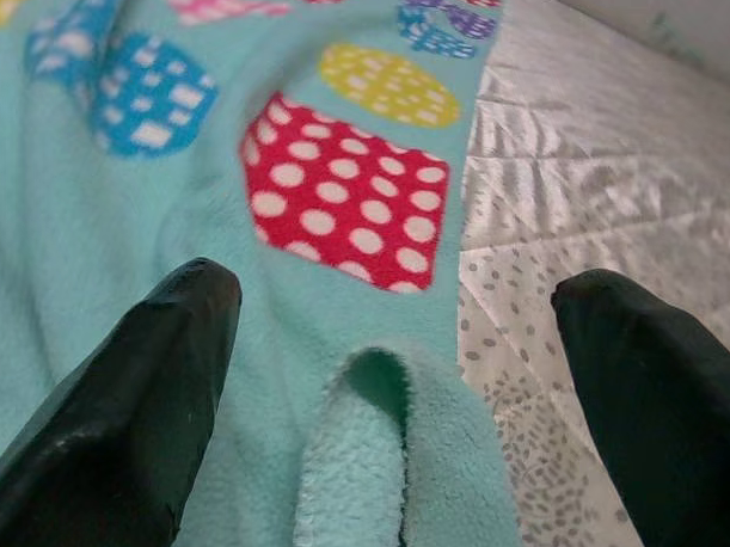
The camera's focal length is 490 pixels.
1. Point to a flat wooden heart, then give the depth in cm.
No flat wooden heart visible.
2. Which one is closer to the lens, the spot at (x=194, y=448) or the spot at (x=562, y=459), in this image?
spot at (x=194, y=448)
